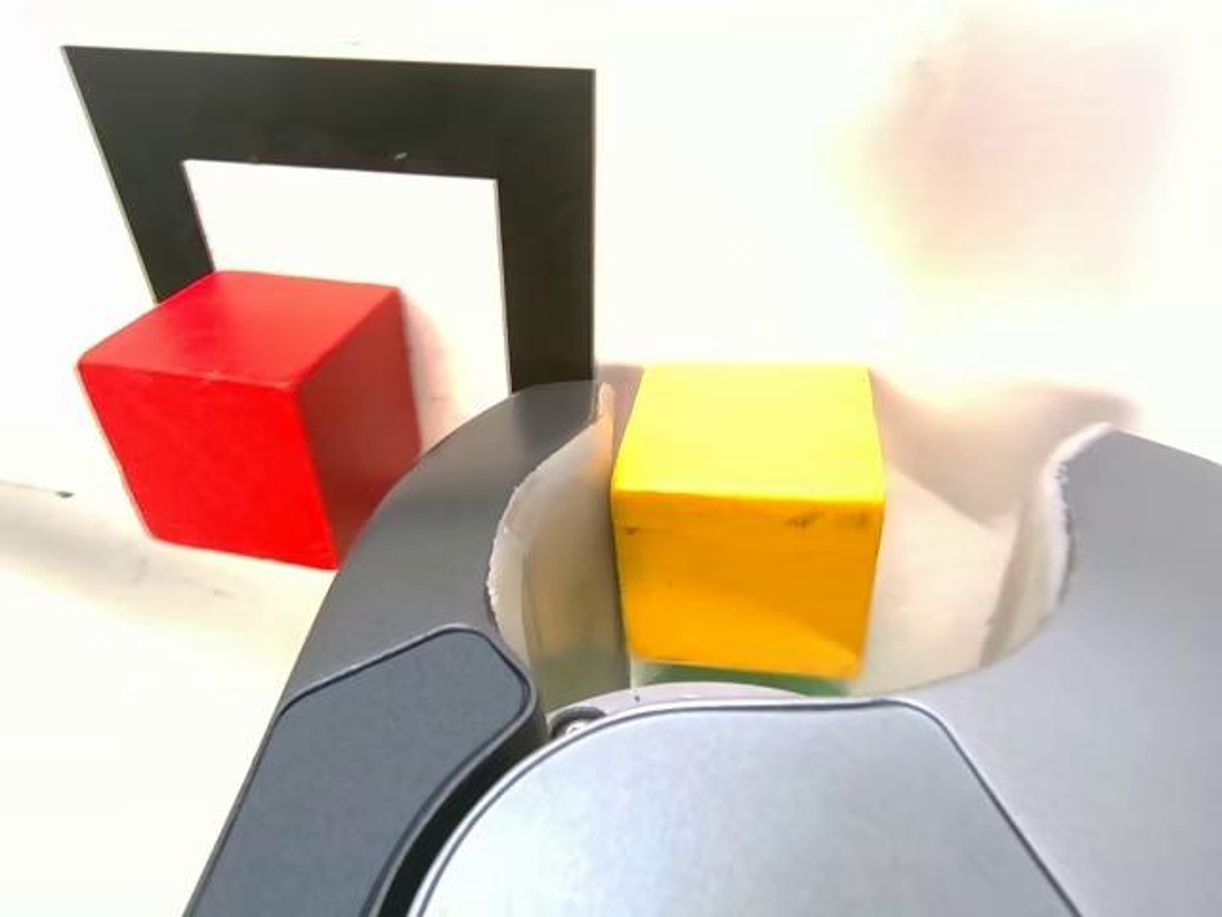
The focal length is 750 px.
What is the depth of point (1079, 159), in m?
0.111
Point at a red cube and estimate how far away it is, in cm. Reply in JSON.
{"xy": [256, 409], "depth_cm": 11.8}
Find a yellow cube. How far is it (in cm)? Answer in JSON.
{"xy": [749, 467], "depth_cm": 11.2}
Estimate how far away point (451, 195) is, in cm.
13.3
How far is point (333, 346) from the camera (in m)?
0.126
